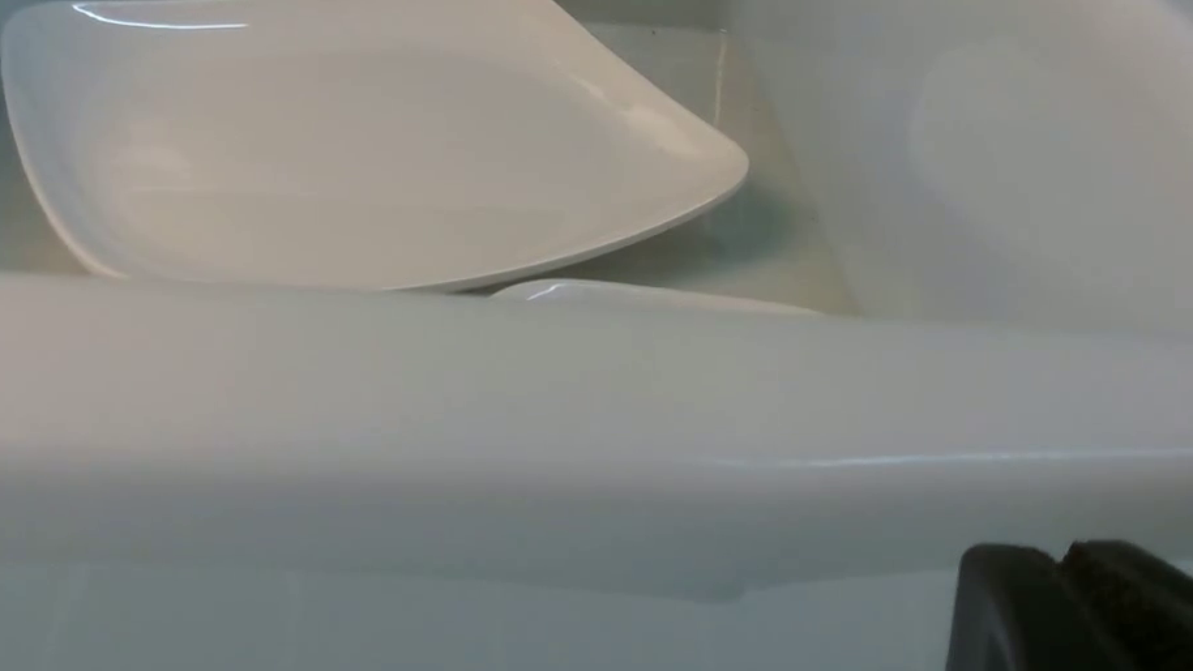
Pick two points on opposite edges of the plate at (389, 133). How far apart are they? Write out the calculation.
Real size ≈ 25.1 cm
Edge pixels: (25, 165), (684, 109)
Size in pixels = √((684 − 25)² + (165 − 109)²) = 661 px
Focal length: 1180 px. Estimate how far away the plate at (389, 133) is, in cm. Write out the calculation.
Depth = focal length × real size / size in pixels = 1180 × 25.1 / 661 = 44.8 cm
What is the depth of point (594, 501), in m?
0.122
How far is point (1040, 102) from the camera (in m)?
0.297
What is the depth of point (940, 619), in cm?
17.9
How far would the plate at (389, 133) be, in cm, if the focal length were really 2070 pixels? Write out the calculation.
Depth = focal length × real size / size in pixels = 2070 × 25.1 / 661 = 78.6 cm
